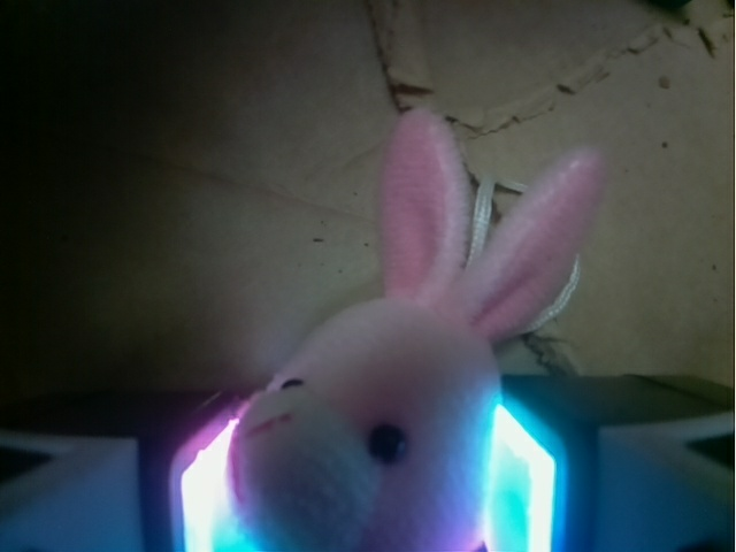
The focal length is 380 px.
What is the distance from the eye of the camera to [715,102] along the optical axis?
83mm

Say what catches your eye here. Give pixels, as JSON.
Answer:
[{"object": "pink bunny", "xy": [368, 442]}]

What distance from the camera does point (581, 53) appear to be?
0.086m

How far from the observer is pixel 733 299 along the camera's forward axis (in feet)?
0.270

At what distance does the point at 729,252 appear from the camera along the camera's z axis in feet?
0.271

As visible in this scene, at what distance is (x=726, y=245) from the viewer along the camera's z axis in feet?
0.271
